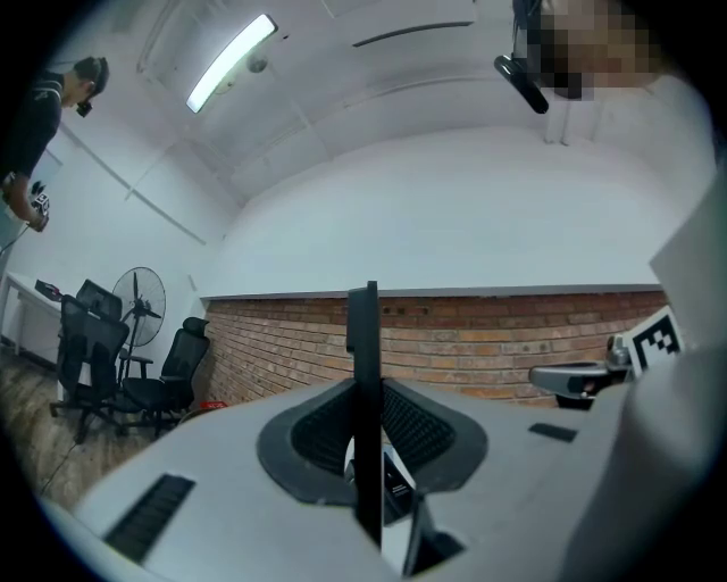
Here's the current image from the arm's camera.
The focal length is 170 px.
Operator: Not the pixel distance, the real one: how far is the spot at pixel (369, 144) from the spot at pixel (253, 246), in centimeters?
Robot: 157.7 centimeters
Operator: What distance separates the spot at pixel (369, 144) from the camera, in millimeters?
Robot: 1470 millimeters
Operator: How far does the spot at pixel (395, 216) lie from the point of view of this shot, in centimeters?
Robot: 91.6 centimeters
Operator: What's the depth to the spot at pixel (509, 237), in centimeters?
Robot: 62.2 centimeters
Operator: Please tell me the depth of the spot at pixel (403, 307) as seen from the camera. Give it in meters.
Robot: 0.835 meters
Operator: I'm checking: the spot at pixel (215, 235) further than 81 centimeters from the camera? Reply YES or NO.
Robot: YES
